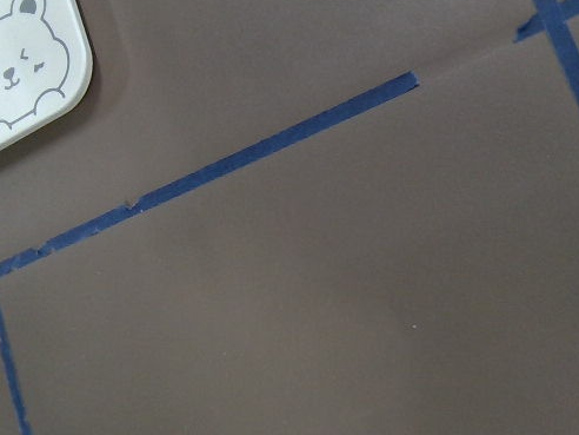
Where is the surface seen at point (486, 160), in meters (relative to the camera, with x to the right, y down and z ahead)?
(0.102, -0.029, 0.279)

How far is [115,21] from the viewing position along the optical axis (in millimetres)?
362

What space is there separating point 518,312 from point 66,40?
0.331 metres

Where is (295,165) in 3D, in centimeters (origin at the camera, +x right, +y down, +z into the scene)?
(0.4, -3.0, 31.5)

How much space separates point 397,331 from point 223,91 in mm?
175

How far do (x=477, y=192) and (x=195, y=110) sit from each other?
0.174m

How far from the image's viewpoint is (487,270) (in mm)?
277

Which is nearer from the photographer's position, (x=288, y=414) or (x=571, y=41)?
(x=571, y=41)

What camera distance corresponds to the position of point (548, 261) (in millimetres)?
267

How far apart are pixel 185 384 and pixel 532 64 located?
0.267 m

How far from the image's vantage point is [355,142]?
303 millimetres

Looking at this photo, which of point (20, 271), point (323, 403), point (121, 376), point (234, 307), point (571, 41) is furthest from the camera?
point (20, 271)

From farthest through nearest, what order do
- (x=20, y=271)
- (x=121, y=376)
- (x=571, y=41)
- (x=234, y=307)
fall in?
(x=20, y=271)
(x=121, y=376)
(x=234, y=307)
(x=571, y=41)

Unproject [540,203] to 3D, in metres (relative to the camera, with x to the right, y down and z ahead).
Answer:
(0.126, -0.007, 0.269)

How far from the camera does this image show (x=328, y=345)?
1.002ft

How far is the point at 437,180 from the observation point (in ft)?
0.941

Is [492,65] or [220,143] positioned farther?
[220,143]

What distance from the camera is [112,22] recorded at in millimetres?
363

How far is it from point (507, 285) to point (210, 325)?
0.564 feet

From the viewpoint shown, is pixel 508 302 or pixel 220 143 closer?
pixel 508 302

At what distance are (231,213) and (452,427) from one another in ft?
0.558

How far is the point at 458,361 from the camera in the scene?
11.06 inches

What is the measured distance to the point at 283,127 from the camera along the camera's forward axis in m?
0.318
